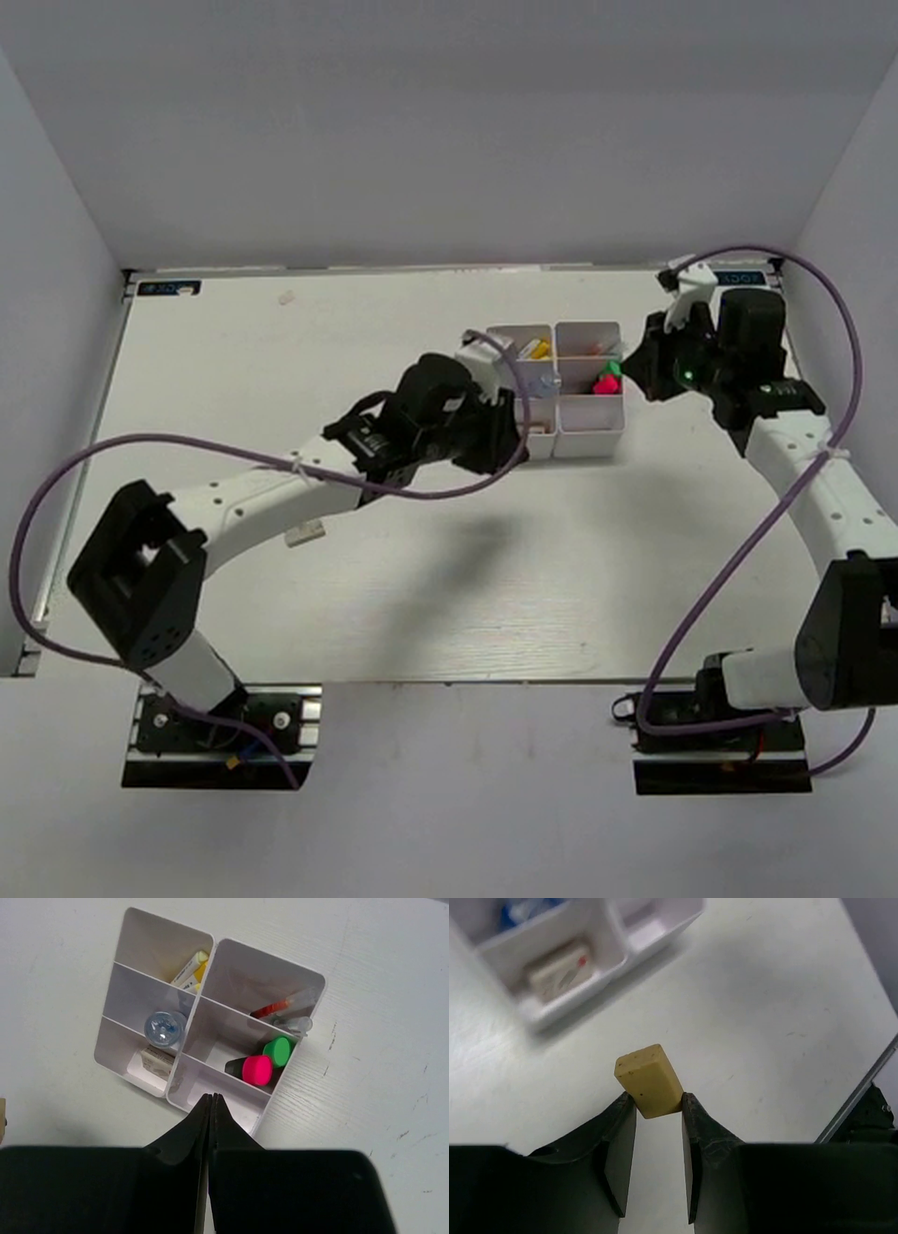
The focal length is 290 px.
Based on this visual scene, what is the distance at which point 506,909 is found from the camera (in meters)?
0.213

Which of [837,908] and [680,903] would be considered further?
[837,908]

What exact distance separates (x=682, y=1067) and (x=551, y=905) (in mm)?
192

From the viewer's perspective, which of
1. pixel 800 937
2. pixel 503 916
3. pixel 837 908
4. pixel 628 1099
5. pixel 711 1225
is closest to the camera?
pixel 711 1225

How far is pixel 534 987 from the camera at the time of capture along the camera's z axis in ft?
0.780

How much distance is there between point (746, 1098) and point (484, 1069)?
27.7 cm

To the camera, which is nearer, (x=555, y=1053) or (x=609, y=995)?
(x=555, y=1053)

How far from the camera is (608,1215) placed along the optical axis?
8.1 cm

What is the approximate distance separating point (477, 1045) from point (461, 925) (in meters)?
0.093

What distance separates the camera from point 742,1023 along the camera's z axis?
14.23 inches

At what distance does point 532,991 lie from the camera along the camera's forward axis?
0.259m

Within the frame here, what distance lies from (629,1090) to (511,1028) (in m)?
0.176

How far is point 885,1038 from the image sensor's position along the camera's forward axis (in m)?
0.489

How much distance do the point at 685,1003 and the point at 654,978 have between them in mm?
43

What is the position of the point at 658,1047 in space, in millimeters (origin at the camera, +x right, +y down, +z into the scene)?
(-7, -8, 129)

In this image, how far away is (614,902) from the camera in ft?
0.800

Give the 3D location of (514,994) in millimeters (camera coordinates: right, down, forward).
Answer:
(-140, -64, 253)

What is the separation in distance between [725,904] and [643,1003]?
17.6 cm

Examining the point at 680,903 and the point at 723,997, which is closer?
the point at 680,903

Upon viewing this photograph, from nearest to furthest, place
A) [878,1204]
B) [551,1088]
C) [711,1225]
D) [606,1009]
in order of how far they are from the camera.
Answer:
[878,1204] < [711,1225] < [551,1088] < [606,1009]

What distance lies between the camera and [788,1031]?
15.54 inches

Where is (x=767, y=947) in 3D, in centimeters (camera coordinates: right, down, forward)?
(12.5, -15.8, 38.8)

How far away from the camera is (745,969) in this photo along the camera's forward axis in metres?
0.369
